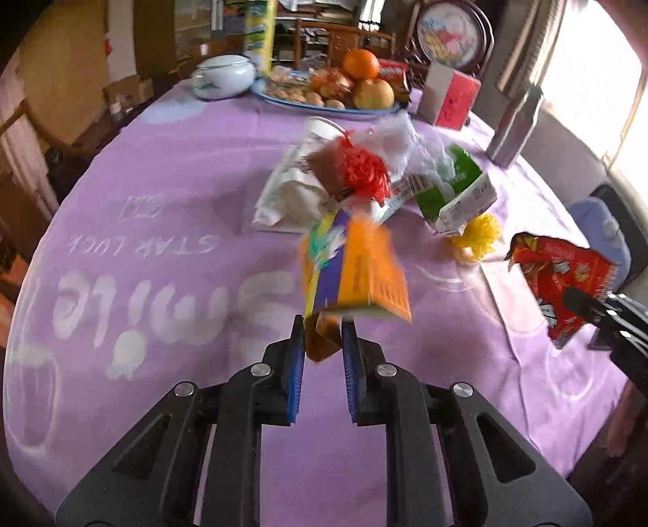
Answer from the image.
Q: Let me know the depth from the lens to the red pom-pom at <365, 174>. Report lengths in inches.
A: 7.5 in
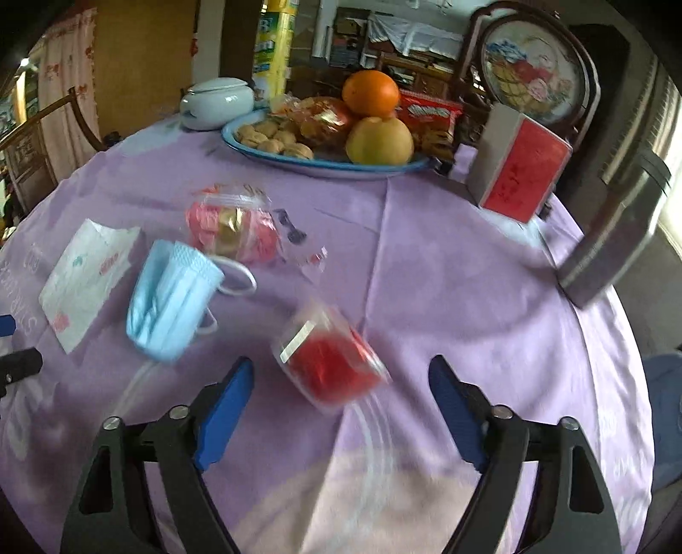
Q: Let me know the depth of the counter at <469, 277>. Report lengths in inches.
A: 8.1 in
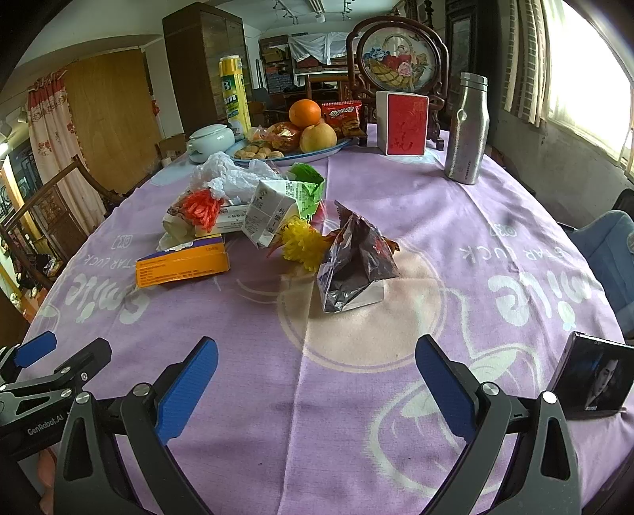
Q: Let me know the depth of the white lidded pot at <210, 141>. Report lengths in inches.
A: 20.7 in
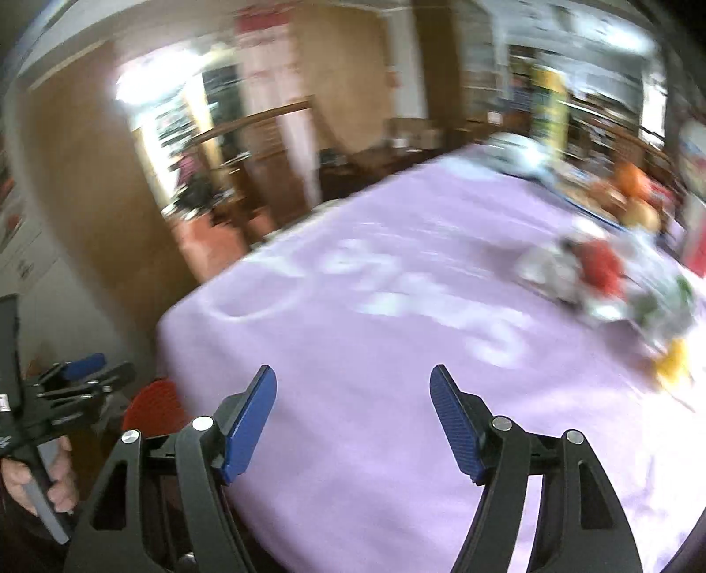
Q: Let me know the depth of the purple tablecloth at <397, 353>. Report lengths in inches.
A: 8.8 in
